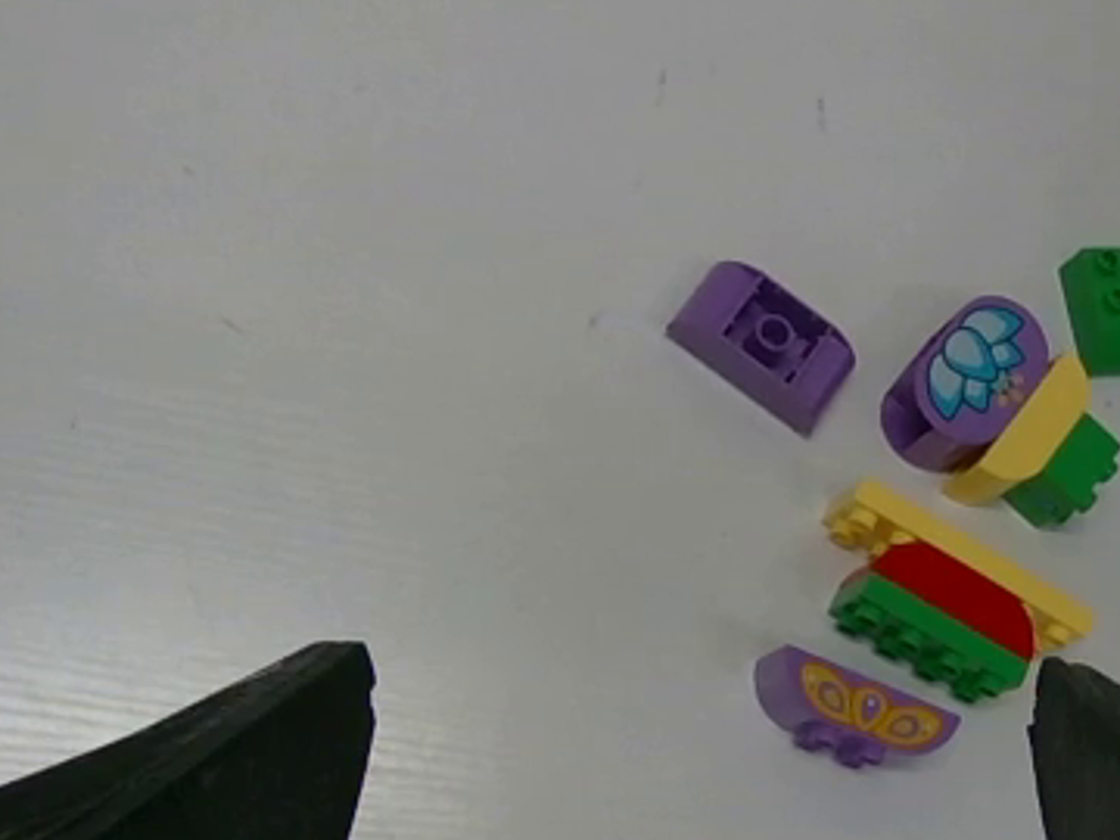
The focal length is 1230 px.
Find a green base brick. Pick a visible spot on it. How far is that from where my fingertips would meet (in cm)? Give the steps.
Where the fingertips would meet: at (693, 680), depth ≈ 14.9 cm
Green base brick: at (878, 611), depth ≈ 39.9 cm
Forward = object depth - fingertip depth = 39.9 - 14.9 = 25.0 cm
Right of the fingertips ≈ 5.0 cm
Down from the fingertips ≈ 0.5 cm
Straight-line distance = √(forward² + right² + down²) = √(25.0² + 5.0² + 0.5²) = 25.5 cm
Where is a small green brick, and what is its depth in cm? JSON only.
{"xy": [1112, 297], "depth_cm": 47.0}
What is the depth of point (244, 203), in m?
0.399
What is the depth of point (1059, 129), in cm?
51.1
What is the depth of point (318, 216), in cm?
40.5
